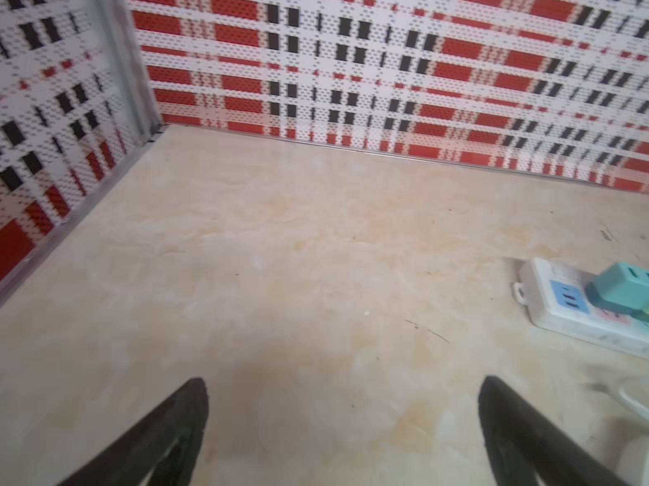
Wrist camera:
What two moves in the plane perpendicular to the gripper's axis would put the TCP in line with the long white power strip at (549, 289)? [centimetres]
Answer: right: 23.3 cm, then down: 10.1 cm
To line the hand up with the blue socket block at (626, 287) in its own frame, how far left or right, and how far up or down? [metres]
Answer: right: 0.286 m, then down: 0.080 m
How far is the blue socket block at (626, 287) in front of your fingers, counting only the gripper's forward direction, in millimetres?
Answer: roughly 162 mm
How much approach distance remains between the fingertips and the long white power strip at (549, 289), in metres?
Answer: roughly 0.188 m
